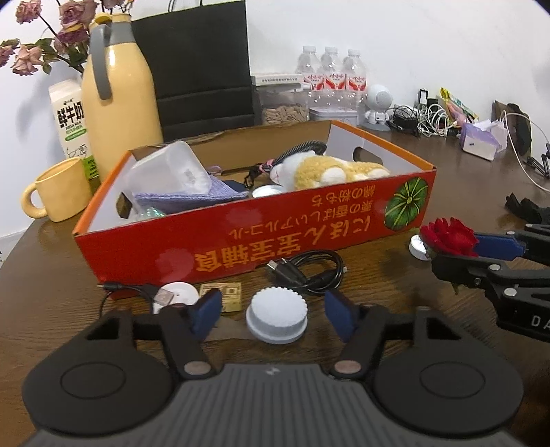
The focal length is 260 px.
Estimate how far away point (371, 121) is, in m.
0.642
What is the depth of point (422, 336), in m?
0.069
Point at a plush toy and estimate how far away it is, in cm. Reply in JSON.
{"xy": [304, 170], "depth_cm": 22.9}
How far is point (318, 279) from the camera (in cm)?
18.5
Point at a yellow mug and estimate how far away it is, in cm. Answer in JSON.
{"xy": [64, 189], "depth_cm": 29.3}
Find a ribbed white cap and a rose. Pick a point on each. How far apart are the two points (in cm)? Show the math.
Ribbed white cap: at (275, 312), depth ~ 15.5 cm
Rose: at (443, 238), depth ~ 14.4 cm
Offset in the image plane ~ 12.2 cm
Depth offset = 15.5 - 14.4 = 1.1 cm
Distance = sqrt(offset in the image plane**2 + depth offset**2) = sqrt(12.2**2 + 1.1**2) = 12.2 cm
